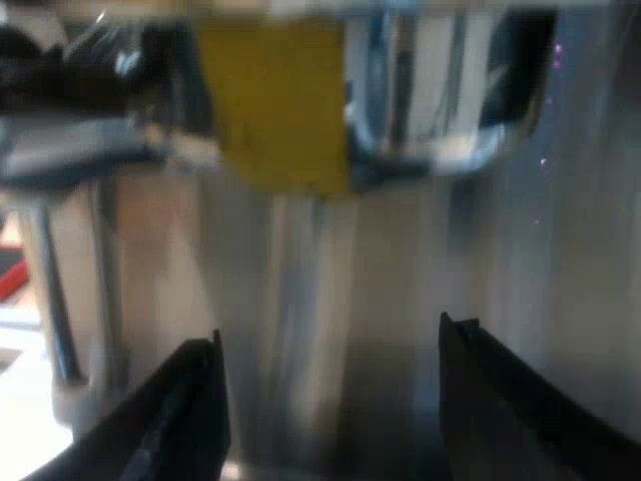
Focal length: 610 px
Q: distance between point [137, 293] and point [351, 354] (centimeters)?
Best guess: 7 centimeters.
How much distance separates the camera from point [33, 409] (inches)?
Somewhere near 9 inches.
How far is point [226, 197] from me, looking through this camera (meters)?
0.17 meters.
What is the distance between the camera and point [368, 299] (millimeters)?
It's about 173 millimeters away.
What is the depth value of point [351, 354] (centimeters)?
Estimated at 18 centimeters.
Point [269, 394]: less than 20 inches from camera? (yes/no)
Yes
